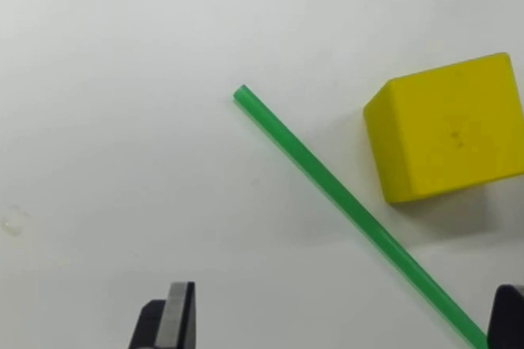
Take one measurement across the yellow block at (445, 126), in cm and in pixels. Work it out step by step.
True span ~ 4.9 cm
Endpoints: (432, 69), (461, 188)
Span in pixels = sqrt((461 - 432)**2 + (188 - 69)**2) = 122 px
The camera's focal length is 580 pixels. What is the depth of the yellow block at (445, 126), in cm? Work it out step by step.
Distance = focal length * true span / span in pixels = 580 * 4.9 / 122 = 23.3 cm
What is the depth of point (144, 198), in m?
0.289
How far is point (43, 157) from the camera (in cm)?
29.0
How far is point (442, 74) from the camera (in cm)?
23.2
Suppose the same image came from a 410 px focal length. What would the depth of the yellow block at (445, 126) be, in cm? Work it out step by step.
Distance = focal length * true span / span in pixels = 410 * 4.9 / 122 = 16.5 cm
